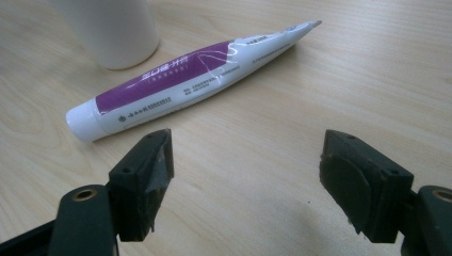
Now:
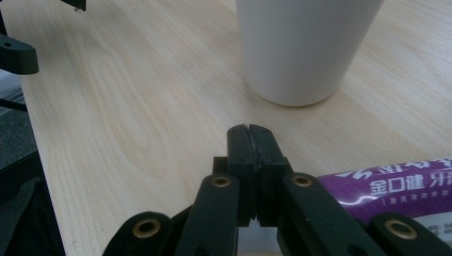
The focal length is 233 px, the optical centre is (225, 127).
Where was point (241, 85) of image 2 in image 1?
[96, 66]
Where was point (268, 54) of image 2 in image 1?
[84, 31]
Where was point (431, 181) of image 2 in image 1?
[174, 65]
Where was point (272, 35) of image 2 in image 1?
[75, 17]
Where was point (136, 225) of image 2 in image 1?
on the gripper
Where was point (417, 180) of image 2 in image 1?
[167, 67]
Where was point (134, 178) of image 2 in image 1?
[19, 140]
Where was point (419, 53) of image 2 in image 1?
[209, 18]
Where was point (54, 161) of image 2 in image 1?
out of view
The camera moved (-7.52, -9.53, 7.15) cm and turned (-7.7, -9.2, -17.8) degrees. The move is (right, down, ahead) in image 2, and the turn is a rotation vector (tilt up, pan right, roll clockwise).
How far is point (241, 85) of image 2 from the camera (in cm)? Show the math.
In image 1: (96, 66)
Lens distortion: small
Without the rotation = (96, 66) rotated by (7.7, 9.2, 17.8) degrees = (164, 6)
Shift in y = 6 - 85 = -79 px
Pixels from centre = 6 - 127 = -121 px
Depth = (focal length * move down - pixels from centre * move ahead) / shift = (233 * (-9.53) - (-121) * 7.15) / (-79) = (-2220.49 - (-865.15)) / (-79) = -1355.34 / (-79) = 17.2 cm
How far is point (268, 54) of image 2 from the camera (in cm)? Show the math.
In image 1: (84, 31)
Lens distortion: small
Without the rotation = (84, 31) rotated by (7.7, 9.2, 17.8) degrees = (162, -33)
Shift in x = 162 - 268 = -106 px
Pixels from centre = 162 - 225 = -63 px
Depth = (focal length * move right - pixels from centre * move ahead) / shift = (233 * (-7.52) - (-63) * 7.15) / (-106) = (-1752.16 - (-450.45)) / (-106) = -1301.71 / (-106) = 12.3 cm
